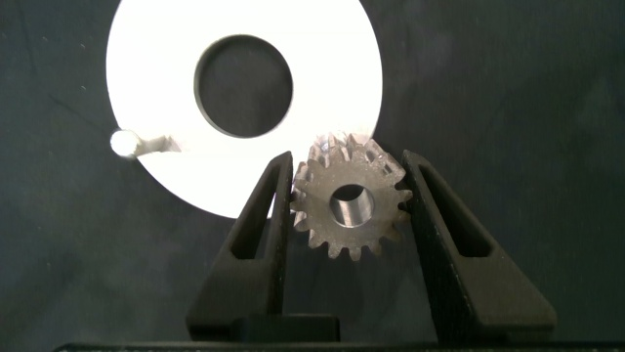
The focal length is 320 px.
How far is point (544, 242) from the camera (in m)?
0.180
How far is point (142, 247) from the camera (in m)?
0.191
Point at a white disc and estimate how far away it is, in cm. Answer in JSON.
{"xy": [317, 30], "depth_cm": 15.2}
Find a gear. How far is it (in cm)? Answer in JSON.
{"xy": [324, 204], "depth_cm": 10.6}
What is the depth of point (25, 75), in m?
0.168
